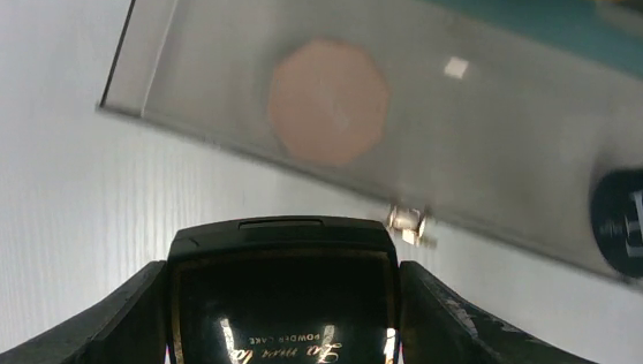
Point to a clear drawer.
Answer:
(511, 139)

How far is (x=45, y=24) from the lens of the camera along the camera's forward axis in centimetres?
28.4

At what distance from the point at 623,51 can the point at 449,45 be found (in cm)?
11.0

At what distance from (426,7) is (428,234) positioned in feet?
0.448

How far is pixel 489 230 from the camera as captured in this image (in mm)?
316

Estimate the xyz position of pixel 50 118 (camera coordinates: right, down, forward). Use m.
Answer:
(-0.160, -0.038, 0.286)

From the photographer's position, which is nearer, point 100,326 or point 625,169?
point 100,326

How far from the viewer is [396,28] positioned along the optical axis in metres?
0.305

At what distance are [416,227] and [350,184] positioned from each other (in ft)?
0.158

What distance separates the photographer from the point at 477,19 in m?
0.310

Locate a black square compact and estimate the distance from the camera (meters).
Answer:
(285,330), 0.123 meters

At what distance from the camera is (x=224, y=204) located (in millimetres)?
298

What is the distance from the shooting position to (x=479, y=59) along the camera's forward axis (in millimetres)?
311

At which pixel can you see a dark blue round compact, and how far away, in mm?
(641, 222), 276 mm

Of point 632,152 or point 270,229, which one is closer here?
point 270,229

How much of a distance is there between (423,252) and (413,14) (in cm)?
14.5

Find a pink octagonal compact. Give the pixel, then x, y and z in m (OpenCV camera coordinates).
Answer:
[327,101], at (0.003, -0.042, 0.269)

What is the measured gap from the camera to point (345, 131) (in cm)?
27.0

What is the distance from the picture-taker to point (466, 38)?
12.20 inches

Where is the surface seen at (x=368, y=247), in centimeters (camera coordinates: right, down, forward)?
(1.2, 1.6, 12.5)
